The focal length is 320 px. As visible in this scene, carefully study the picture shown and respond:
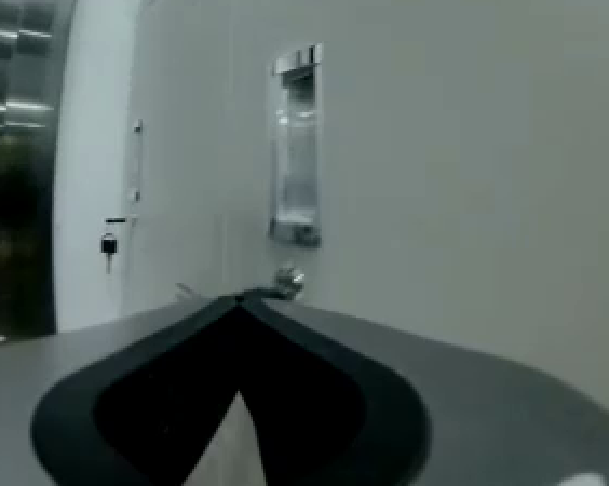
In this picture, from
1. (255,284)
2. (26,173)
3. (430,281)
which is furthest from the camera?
(26,173)

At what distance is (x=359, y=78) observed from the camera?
13.4 cm

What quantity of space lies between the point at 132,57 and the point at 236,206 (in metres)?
0.37

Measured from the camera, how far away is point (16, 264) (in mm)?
362

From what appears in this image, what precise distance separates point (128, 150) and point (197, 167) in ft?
0.76

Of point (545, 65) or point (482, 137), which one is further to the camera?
point (482, 137)

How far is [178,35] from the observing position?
10.62 inches

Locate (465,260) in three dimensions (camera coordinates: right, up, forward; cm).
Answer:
(5.7, -0.8, 11.6)

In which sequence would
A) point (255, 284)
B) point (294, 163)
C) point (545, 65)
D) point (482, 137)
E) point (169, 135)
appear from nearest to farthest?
point (545, 65) → point (482, 137) → point (294, 163) → point (255, 284) → point (169, 135)

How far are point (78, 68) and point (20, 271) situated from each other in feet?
1.01

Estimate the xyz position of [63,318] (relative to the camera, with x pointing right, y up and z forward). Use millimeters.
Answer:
(-343, -133, 420)

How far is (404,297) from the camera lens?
0.14m

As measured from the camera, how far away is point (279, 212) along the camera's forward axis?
0.18 metres

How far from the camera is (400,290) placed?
0.451ft

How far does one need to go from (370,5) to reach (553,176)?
103mm

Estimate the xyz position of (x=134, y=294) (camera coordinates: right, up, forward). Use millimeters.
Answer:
(-216, -77, 404)

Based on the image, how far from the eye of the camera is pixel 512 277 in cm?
10.5

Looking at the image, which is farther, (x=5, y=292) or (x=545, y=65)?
(x=5, y=292)

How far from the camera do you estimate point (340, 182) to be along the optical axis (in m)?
0.15

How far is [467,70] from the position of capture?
10.1cm

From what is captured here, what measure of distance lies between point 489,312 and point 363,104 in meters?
0.10

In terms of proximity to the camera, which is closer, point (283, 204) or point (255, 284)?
point (283, 204)

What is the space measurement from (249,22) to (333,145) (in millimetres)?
119
